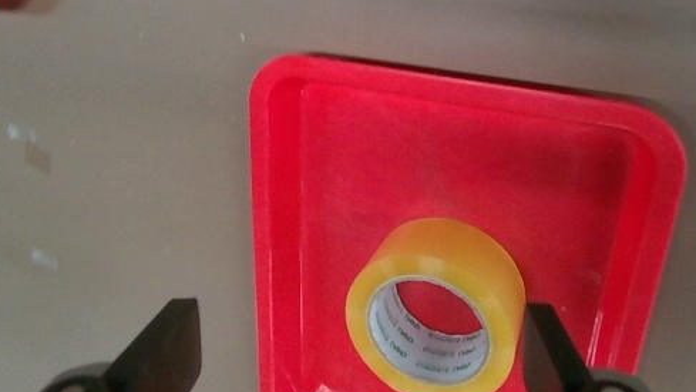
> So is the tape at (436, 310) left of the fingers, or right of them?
right
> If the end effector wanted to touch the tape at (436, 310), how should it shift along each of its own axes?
right: 37 millimetres, down: 109 millimetres, forward: 226 millimetres
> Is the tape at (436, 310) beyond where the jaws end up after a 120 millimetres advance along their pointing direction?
yes
